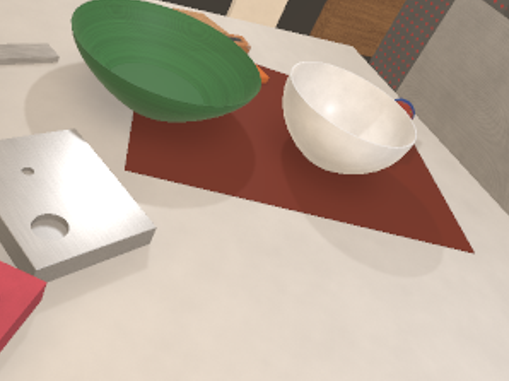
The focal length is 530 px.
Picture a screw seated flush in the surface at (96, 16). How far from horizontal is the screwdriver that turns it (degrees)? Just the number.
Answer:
32
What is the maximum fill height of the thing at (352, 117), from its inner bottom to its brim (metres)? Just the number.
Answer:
0.08
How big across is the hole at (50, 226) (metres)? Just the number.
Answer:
0.03
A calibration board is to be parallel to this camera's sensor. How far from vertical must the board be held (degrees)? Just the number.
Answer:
36
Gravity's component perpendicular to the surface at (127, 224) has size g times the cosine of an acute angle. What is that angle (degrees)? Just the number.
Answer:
0
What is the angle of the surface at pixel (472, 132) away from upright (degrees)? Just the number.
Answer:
0
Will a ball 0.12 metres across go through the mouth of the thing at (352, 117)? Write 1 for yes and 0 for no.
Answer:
1
